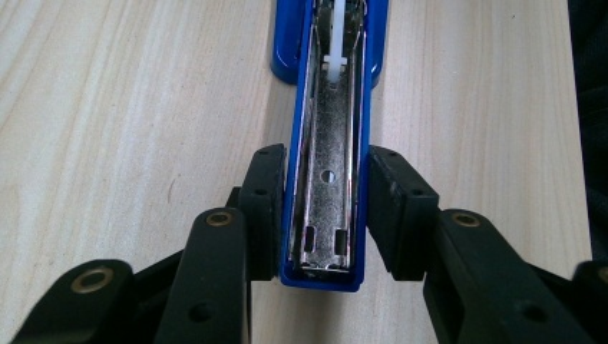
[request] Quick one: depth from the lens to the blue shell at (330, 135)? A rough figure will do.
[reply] ~10 cm
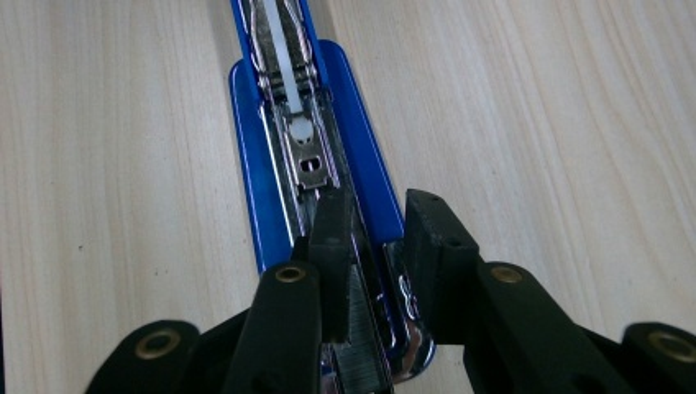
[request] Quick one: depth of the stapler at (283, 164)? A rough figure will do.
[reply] ~12 cm
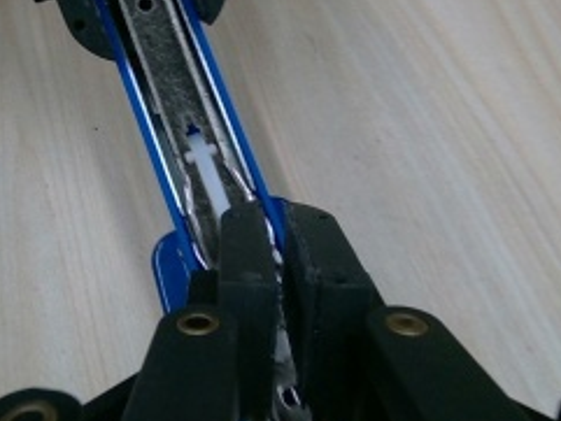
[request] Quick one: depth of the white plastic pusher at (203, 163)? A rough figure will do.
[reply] ~11 cm
